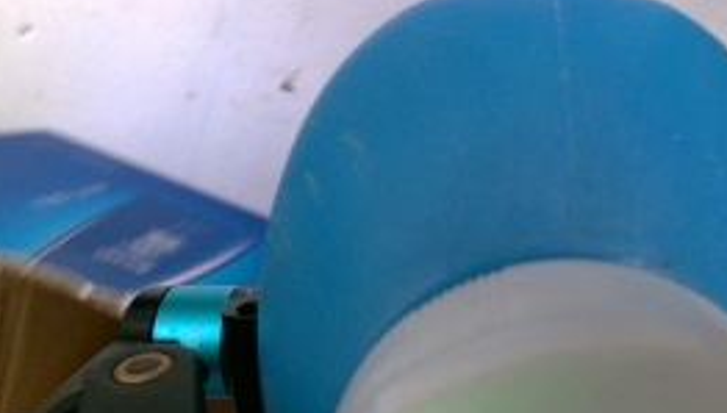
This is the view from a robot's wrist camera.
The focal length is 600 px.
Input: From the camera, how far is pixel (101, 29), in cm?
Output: I'd estimate 37.5 cm.
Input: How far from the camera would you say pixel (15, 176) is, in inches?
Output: It's about 11.8 in away.
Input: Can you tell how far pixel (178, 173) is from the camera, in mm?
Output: I'd estimate 386 mm.
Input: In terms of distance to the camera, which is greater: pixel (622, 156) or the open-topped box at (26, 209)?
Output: My answer is the open-topped box at (26, 209).
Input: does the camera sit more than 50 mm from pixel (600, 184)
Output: yep
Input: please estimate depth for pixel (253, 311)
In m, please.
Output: 0.102 m from the camera.
